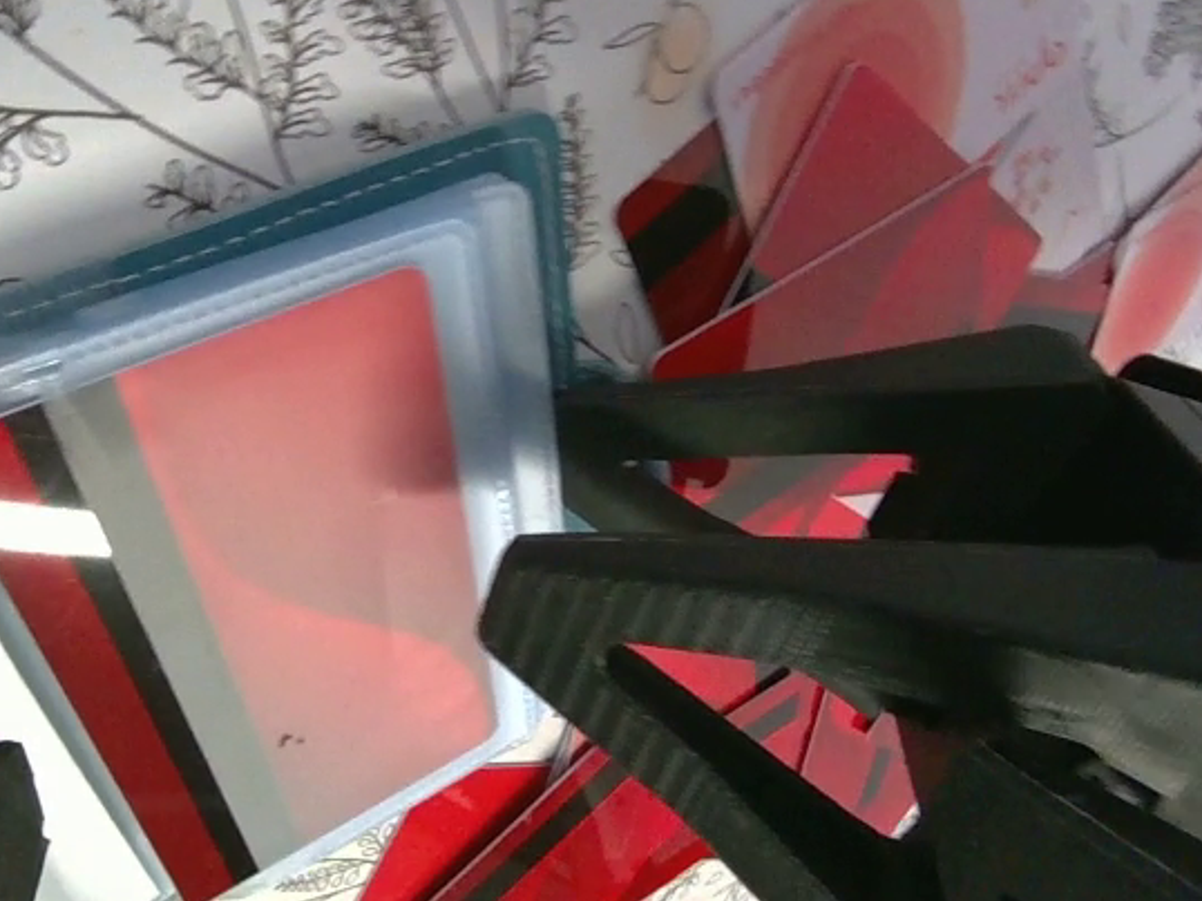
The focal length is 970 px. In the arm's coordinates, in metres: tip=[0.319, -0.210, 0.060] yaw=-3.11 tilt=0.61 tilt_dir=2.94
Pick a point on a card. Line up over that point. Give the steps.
Card: at (208, 506)
Going straight down, the gripper lands at: (301, 560)
Offset right in the image ≈ -0.010 m
Offset up in the image ≈ 0.012 m
Image right, in the arm's axes = (cos(yaw), sin(yaw)) = (cos(-3.11), sin(-3.11)) = (-1.000, -0.032)
Image up, in the arm's axes = (-sin(yaw), cos(yaw)) = (0.032, -1.000)
Move = offset right * image right + offset up * image up = -0.010 * (-1.000, -0.032) + 0.012 * (0.032, -1.000) = (0.010, -0.012) m
Goal = tip + move = (0.319, -0.210) + (0.010, -0.012) = (0.329, -0.222) m
Length of the move = sqrt(0.010^2 + (-0.012)^2) = 0.016 m
Already lined up (within 0.02 m)? 0.016 < 0.02, so yes
